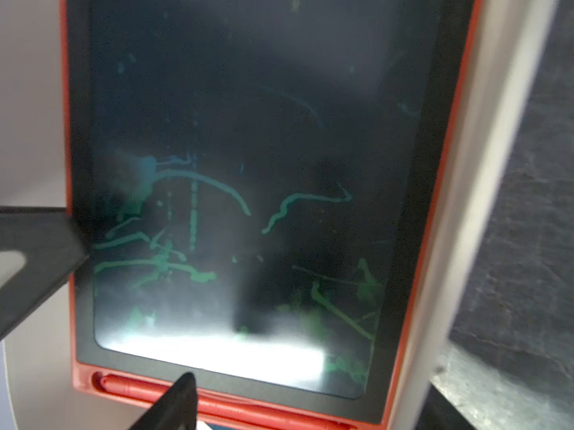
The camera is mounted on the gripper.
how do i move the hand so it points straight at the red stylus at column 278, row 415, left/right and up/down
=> Left: 8 mm, then down: 13 mm
